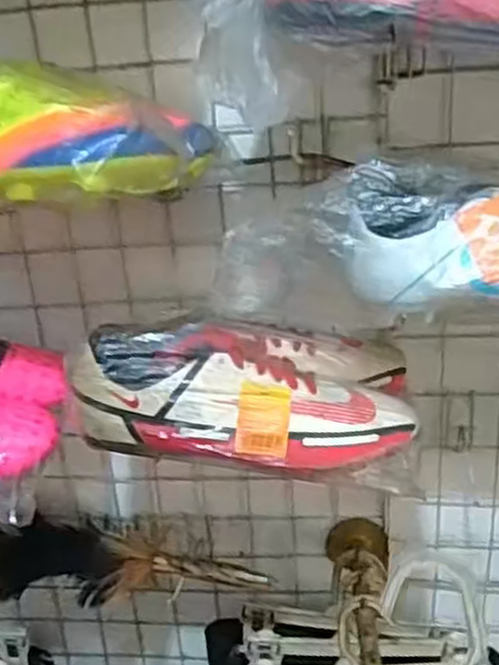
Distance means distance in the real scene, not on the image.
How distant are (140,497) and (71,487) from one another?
3.06 inches

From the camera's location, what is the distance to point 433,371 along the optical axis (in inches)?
30.45

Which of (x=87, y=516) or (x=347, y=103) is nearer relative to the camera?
(x=347, y=103)

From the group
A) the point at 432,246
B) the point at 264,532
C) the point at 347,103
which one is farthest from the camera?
the point at 264,532

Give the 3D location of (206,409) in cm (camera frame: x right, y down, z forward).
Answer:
(-3.2, 6.0, 59.5)

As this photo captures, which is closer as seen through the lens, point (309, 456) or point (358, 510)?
point (309, 456)

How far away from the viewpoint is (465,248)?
564 mm

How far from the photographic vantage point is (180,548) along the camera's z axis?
0.881 m

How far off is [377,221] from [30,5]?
364 mm

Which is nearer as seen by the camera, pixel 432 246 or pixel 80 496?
pixel 432 246

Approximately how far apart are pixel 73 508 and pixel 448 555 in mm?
426

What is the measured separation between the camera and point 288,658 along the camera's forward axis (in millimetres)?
824

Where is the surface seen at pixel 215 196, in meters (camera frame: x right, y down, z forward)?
(-0.031, -0.122, 0.743)

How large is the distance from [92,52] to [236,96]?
0.674 ft

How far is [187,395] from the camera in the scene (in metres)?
0.597

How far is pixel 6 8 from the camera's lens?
27.98 inches

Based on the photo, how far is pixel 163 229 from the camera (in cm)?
75.6

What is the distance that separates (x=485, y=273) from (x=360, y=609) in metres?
0.381

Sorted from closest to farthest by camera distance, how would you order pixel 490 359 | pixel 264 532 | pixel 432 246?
1. pixel 432 246
2. pixel 490 359
3. pixel 264 532

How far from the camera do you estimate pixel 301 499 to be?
2.808ft

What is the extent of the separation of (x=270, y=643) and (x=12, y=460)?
0.362 metres

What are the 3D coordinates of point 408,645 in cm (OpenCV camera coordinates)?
(17.2, 33.9, 81.0)

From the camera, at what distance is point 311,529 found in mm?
858
